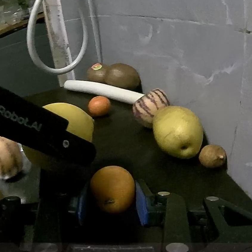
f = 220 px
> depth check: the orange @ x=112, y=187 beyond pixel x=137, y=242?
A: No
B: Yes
A
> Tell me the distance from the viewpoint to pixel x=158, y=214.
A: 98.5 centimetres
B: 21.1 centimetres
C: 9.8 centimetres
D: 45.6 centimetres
C
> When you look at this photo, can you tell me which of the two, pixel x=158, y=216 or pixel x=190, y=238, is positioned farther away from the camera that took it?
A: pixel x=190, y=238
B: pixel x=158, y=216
B
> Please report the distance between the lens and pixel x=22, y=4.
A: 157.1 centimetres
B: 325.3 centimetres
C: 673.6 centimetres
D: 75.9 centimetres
A
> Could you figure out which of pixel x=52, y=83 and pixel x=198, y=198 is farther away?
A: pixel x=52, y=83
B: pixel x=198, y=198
A
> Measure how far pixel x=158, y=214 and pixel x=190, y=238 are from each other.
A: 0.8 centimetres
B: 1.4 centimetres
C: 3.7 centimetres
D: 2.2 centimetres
C
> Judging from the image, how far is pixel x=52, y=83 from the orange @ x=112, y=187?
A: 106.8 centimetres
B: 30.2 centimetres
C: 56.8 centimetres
A
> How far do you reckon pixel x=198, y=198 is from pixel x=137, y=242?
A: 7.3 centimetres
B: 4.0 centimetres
A
